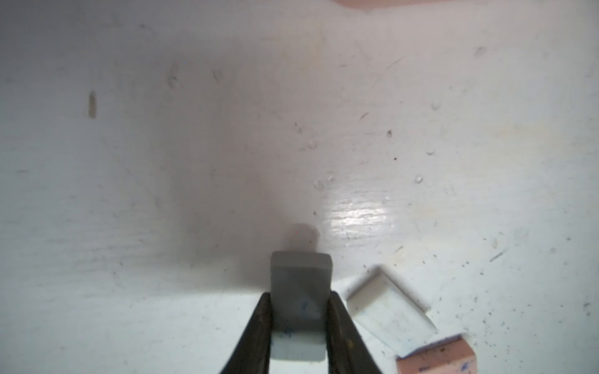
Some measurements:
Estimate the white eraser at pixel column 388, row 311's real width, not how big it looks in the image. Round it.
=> 3 centimeters
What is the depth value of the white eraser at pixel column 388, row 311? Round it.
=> 10 centimeters
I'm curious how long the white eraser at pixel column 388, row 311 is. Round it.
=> 5 centimeters
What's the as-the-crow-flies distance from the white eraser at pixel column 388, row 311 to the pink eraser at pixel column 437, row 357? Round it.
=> 6 centimeters
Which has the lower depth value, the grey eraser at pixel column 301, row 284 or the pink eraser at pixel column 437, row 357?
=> the grey eraser
